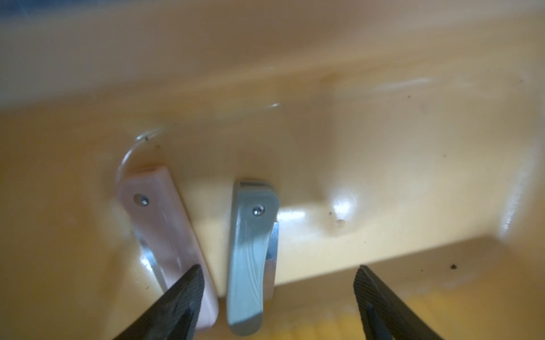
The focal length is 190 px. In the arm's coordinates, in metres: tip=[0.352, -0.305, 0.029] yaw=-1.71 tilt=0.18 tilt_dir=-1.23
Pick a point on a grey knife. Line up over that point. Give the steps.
Grey knife: at (249, 256)
Where the gripper would land: (273, 262)
Gap right in the picture ≈ -0.012 m
Gap up in the picture ≈ 0.009 m
Picture right, in the arm's axes = (cos(yaw), sin(yaw)) = (cos(-1.71), sin(-1.71)) = (-0.139, -0.990)
Picture up, in the arm's axes = (-sin(yaw), cos(yaw)) = (0.990, -0.139)
Move = gap right × picture right + gap up × picture up = -0.012 × (-0.139, -0.990) + 0.009 × (0.990, -0.139) = (0.011, 0.011) m
Goal = tip + move = (0.352, -0.305) + (0.011, 0.011) = (0.363, -0.294) m
Distance to move = √(0.011² + 0.011²) = 0.016 m
Already lined up (within 0.02 m)? 0.016 < 0.02, so yes
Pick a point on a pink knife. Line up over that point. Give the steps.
Pink knife: at (165, 223)
Where the gripper would land: (273, 262)
Gap right in the picture ≈ -0.047 m
Gap up in the picture ≈ 0.031 m
Picture right, in the arm's axes = (cos(yaw), sin(yaw)) = (cos(-1.71), sin(-1.71)) = (-0.139, -0.990)
Picture up, in the arm's axes = (-sin(yaw), cos(yaw)) = (0.990, -0.139)
Move = gap right × picture right + gap up × picture up = -0.047 × (-0.139, -0.990) + 0.031 × (0.990, -0.139) = (0.037, 0.042) m
Goal = tip + move = (0.352, -0.305) + (0.037, 0.042) = (0.389, -0.263) m
Distance to move = √(0.037² + 0.042²) = 0.056 m
Already lined up (within 0.02 m)? 0.056 ≥ 0.02, so no
